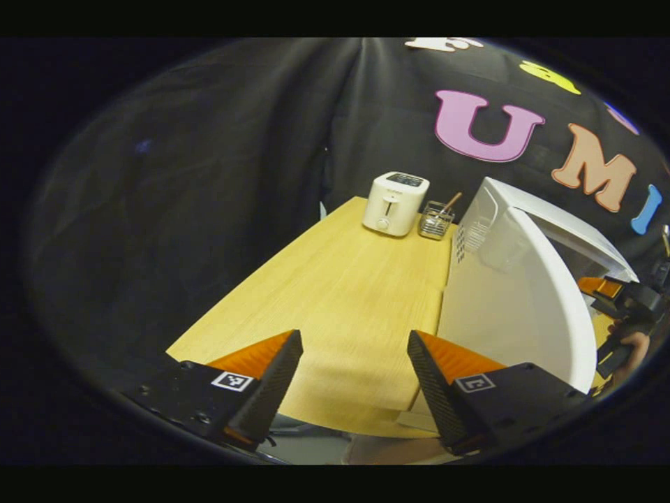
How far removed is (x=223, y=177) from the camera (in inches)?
17.50

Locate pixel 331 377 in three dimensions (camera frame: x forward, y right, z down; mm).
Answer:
(251, -9, 188)

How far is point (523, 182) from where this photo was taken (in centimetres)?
44.1

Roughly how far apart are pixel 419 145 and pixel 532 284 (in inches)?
22.90

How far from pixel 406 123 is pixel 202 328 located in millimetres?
743

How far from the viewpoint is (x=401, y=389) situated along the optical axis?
0.778 feet

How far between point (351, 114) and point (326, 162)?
207mm

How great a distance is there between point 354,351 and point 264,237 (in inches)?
19.60

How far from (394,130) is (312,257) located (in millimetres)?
494

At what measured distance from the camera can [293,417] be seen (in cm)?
19.7

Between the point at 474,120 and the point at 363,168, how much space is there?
0.40m

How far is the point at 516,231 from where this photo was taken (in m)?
0.20

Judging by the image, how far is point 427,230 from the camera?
571 millimetres

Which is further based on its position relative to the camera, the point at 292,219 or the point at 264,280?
the point at 292,219

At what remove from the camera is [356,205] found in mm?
679

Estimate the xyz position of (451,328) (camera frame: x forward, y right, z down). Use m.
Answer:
(0.271, 0.166, 0.127)

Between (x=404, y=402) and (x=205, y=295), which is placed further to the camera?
(x=205, y=295)

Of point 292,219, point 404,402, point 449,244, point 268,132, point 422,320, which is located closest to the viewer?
point 404,402

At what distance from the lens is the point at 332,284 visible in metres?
0.40

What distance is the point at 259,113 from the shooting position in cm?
41.1

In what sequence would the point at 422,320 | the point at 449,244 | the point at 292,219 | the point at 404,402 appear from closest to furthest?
the point at 404,402
the point at 422,320
the point at 449,244
the point at 292,219

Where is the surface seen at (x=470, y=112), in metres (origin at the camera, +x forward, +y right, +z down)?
(0.422, 0.363, -0.453)

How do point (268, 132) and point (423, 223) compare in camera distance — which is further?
point (423, 223)
